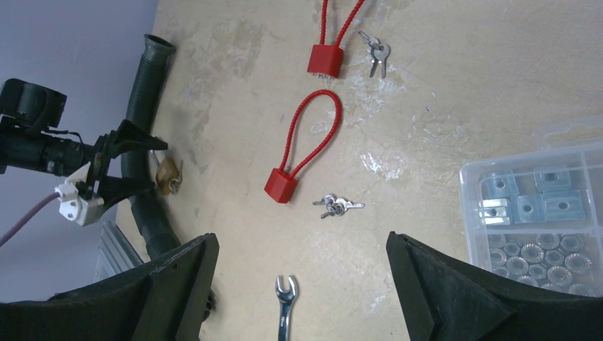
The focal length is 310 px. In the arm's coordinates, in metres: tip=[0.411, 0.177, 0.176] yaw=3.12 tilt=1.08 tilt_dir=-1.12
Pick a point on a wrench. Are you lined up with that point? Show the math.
Wrench: pixel (285, 295)
Spot straight below the gripper: (423, 217)
Offset right in the picture ≈ -0.165 m
Offset up in the picture ≈ -0.097 m
Picture right, in the arm's axes = (cos(yaw), sin(yaw)) = (cos(3.12), sin(3.12)) = (-1.000, 0.022)
Picture up, in the arm's axes = (-sin(yaw), cos(yaw)) = (-0.022, -1.000)
Move = offset right · picture right + offset up · picture up = -0.165 · (-1.000, 0.022) + (-0.097) · (-0.022, -1.000) = (0.167, 0.093) m
New position = tip + move = (0.411, 0.177) + (0.167, 0.093) = (0.578, 0.270) m
Length of the move = √(0.167² + 0.093²) = 0.191 m
Lined up (within 0.02 m)? 0.191 ≥ 0.02, so no
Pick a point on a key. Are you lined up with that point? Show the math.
Key: pixel (382, 52)
Spot straight below the gripper: (423, 217)
Offset right in the picture ≈ -0.034 m
Offset up in the picture ≈ 0.160 m
Picture right, in the arm's axes = (cos(yaw), sin(yaw)) = (cos(3.12), sin(3.12)) = (-1.000, 0.022)
Picture up, in the arm's axes = (-sin(yaw), cos(yaw)) = (-0.022, -1.000)
Move = offset right · picture right + offset up · picture up = -0.034 · (-1.000, 0.022) + 0.160 · (-0.022, -1.000) = (0.030, -0.161) m
New position = tip + move = (0.411, 0.177) + (0.030, -0.161) = (0.441, 0.016) m
Length of the move = √(0.030² + (-0.161)²) = 0.164 m
Lined up (within 0.02 m)? 0.164 ≥ 0.02, so no
